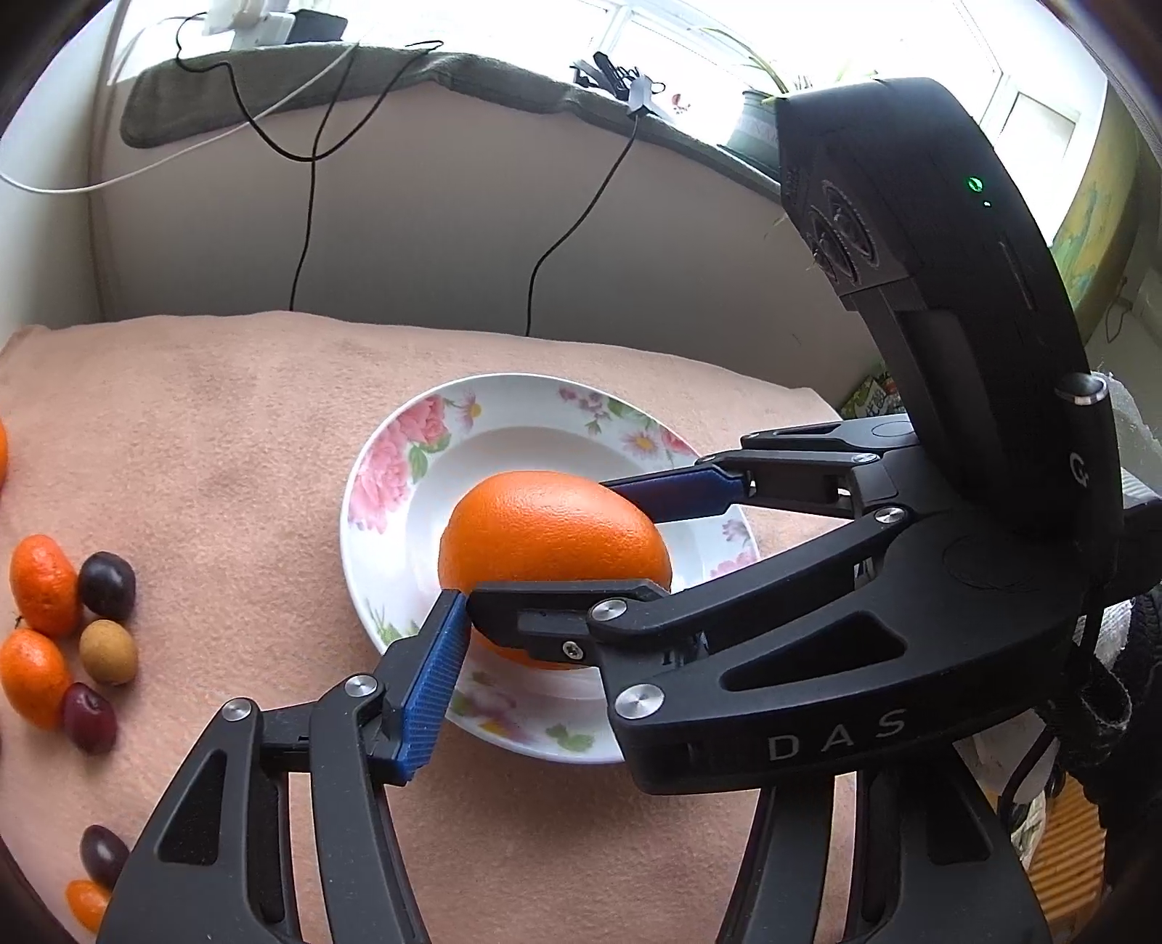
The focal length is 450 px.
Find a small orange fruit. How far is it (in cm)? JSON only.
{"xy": [522, 526], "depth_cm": 11.9}
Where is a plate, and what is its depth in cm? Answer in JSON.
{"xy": [465, 430], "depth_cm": 19.7}
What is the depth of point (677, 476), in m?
0.149
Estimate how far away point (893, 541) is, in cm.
6.3
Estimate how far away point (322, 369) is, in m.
0.215
